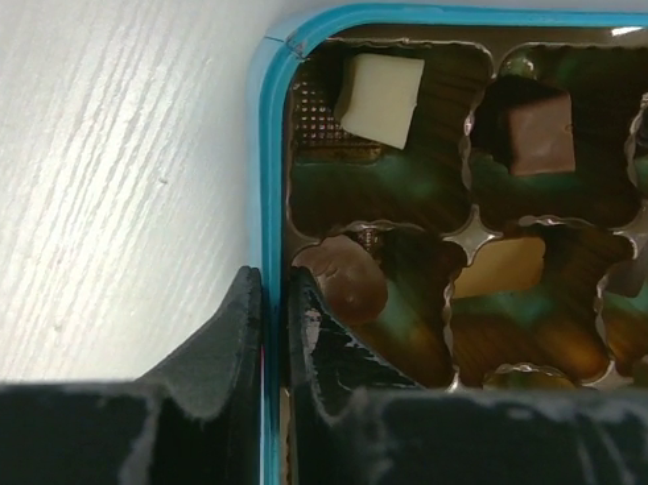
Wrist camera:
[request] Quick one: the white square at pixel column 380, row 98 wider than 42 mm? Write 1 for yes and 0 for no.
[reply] 0
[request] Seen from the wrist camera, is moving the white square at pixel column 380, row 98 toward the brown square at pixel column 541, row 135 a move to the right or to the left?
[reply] right
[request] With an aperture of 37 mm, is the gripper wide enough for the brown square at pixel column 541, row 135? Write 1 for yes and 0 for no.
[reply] 1
